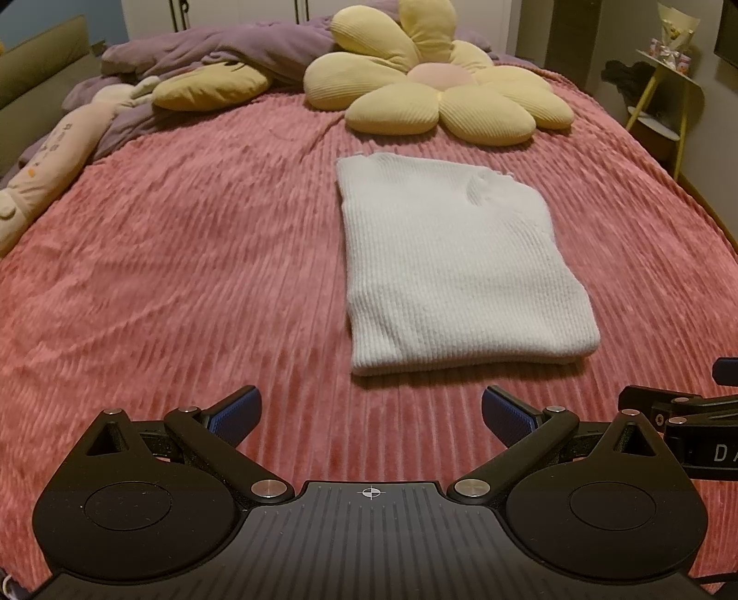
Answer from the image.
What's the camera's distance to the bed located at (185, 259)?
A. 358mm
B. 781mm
A
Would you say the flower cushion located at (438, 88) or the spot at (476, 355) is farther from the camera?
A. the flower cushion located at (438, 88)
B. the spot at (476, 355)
A
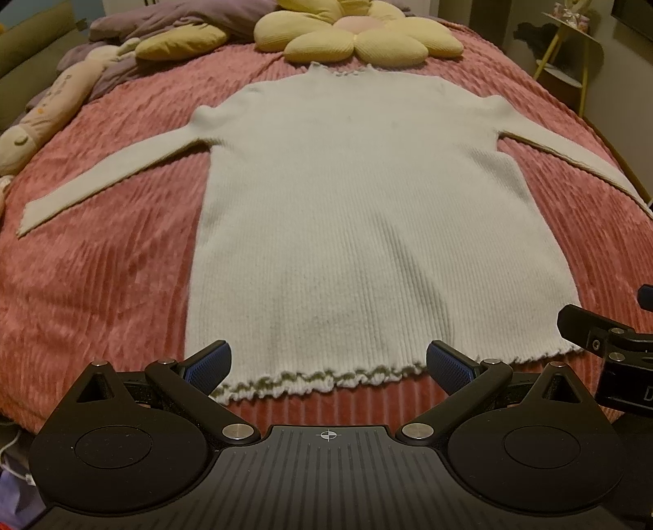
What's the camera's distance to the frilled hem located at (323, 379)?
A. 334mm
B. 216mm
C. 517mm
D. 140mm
B
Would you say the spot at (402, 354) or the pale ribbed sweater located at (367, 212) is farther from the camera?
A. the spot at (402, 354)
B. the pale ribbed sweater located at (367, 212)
B
